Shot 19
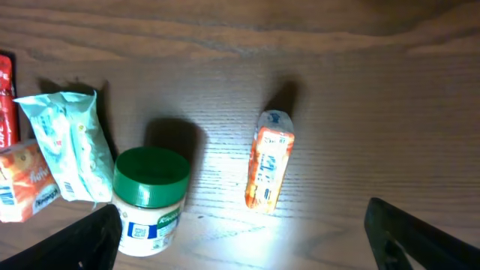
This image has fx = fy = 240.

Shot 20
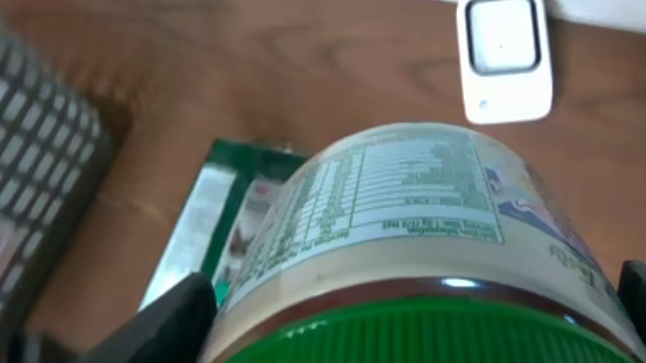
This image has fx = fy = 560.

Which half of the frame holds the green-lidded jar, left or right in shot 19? Left
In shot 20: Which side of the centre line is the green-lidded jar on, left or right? Right
